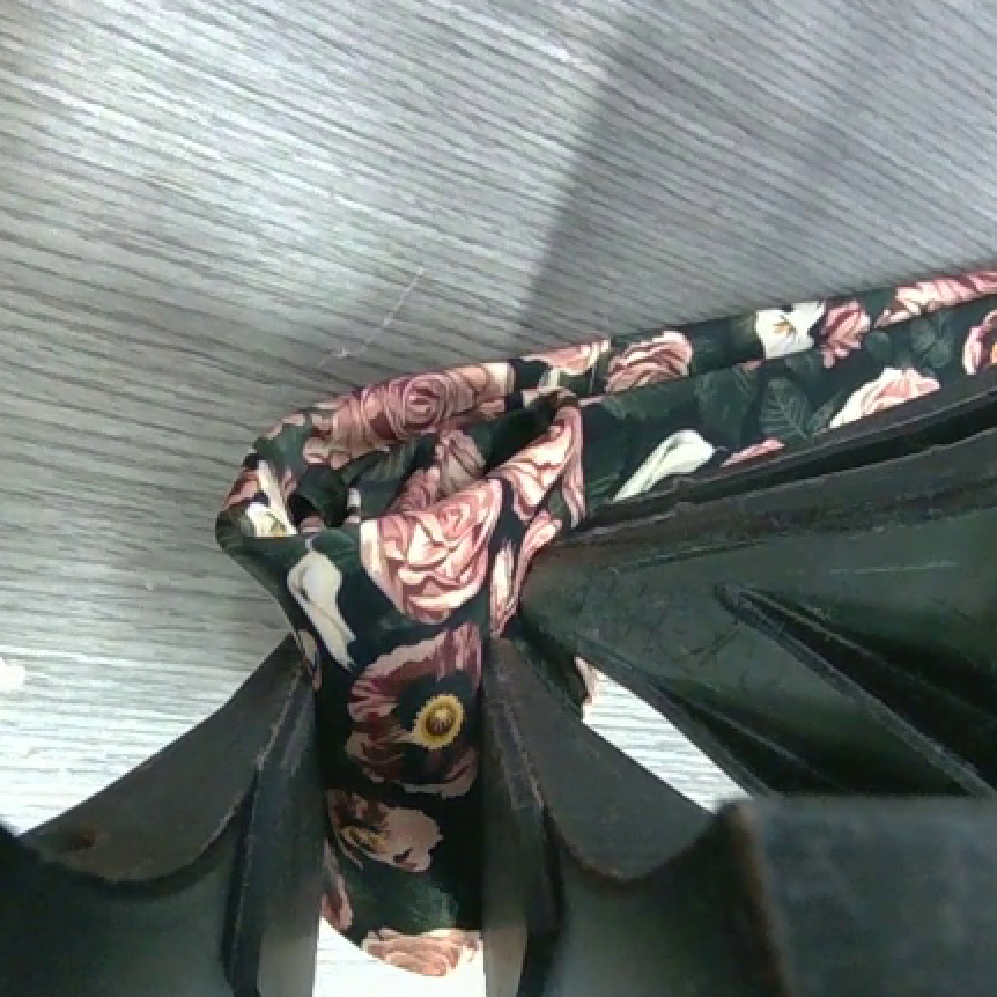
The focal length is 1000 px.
camera to the fabric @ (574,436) distance pls Answer: about 6.5 inches
In this wrist-cam shot, is the fabric right of the fingers? Answer yes or no. Answer: yes
